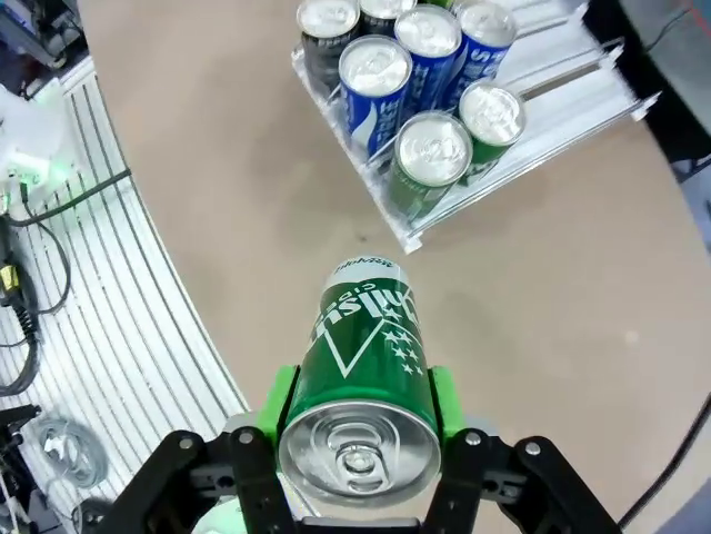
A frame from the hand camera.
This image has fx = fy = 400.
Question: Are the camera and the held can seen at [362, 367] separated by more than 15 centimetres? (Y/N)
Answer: N

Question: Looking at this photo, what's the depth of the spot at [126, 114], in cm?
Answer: Approx. 40.8 centimetres

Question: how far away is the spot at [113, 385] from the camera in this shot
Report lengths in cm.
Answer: Approx. 52.2 centimetres

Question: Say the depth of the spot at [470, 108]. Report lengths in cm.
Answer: Approx. 25.8 centimetres

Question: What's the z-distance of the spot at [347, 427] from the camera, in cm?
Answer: Approx. 10.3 centimetres

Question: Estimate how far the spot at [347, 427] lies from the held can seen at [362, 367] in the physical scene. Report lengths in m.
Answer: Approx. 0.018 metres

